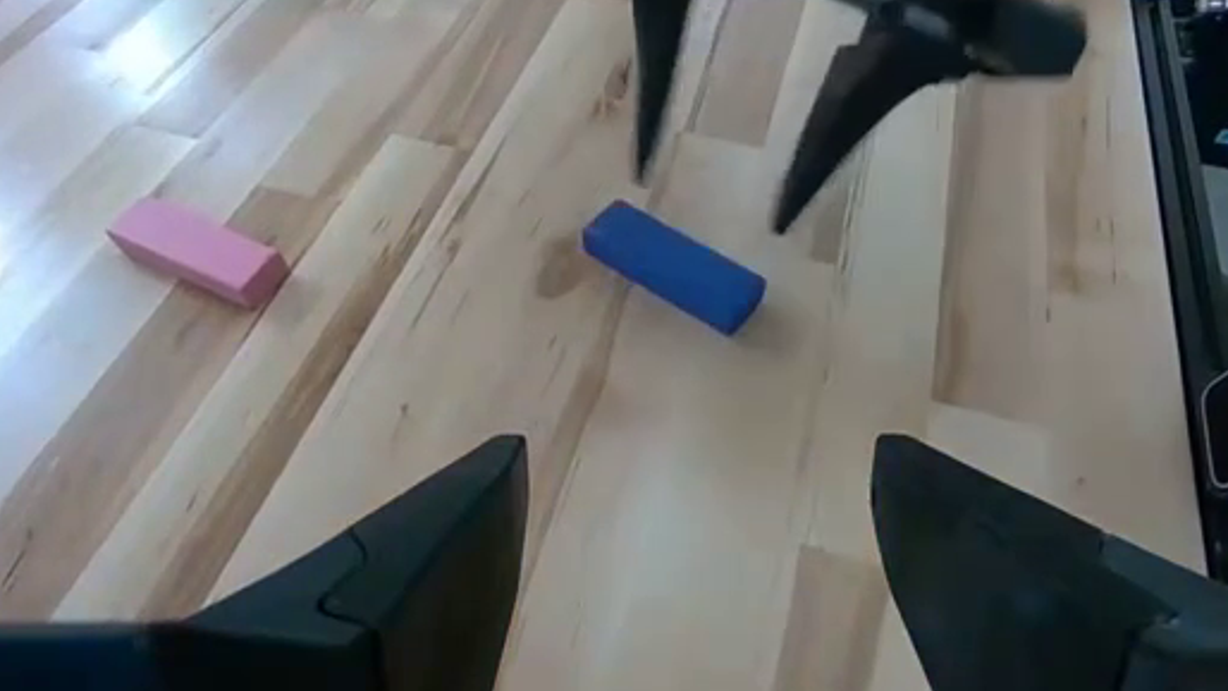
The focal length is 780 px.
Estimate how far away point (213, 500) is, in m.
0.268
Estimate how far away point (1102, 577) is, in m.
0.067
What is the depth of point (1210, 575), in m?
0.255
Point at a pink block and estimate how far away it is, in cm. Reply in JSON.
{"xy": [163, 233], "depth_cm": 32.0}
